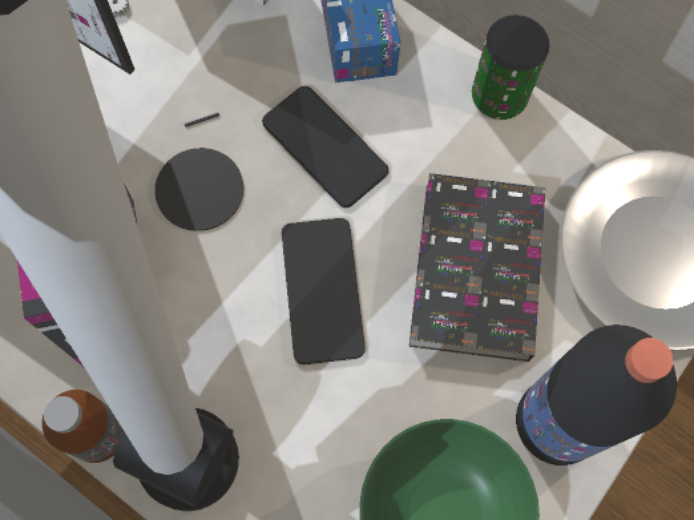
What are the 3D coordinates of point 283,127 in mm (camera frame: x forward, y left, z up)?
(1081, 70, 148)

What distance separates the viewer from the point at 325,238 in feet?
3.42

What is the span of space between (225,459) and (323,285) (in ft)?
0.68

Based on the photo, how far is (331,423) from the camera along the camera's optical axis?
991 mm

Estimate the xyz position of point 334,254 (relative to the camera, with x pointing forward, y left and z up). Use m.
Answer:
(1.036, 0.013, 0.006)

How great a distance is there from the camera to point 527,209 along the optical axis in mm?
1028

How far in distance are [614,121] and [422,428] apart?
0.89 metres

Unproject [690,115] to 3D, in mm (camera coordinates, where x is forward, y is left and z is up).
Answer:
(1484, -531, 224)

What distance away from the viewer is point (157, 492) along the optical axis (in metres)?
0.94

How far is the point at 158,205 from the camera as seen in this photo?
1055 mm

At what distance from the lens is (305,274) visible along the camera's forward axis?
3.377 ft

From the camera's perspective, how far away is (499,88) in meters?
1.03

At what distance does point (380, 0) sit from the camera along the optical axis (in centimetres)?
105.5

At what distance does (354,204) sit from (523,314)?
21.9cm

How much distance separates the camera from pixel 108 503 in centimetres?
173.5
